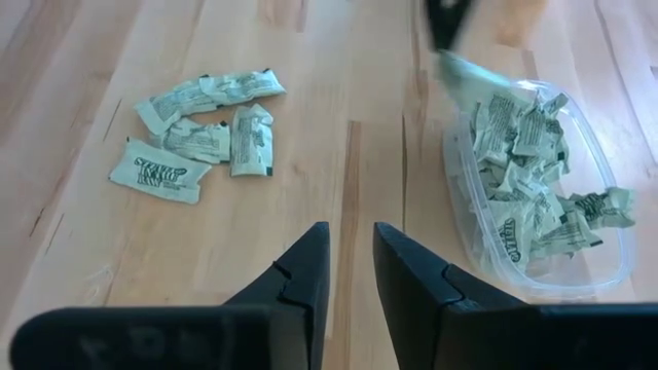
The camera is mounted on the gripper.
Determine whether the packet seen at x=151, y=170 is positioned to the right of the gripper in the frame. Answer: no
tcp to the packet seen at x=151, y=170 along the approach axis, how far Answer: 106 mm
